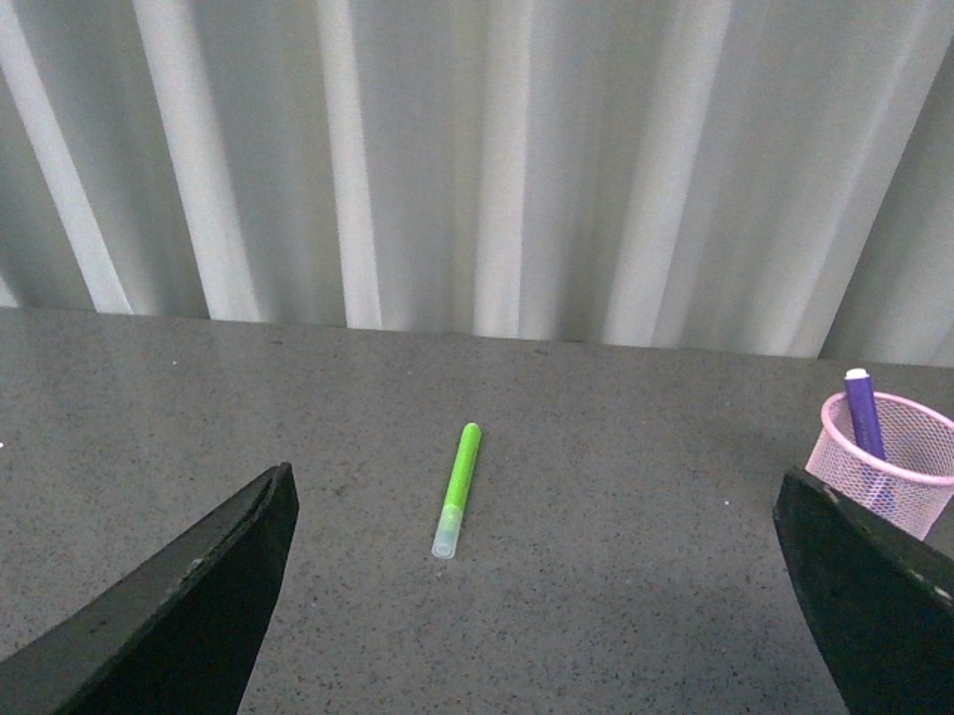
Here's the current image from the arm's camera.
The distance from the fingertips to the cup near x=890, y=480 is 357 mm.
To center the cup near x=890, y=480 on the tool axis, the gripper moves 243 mm right and 170 mm down.
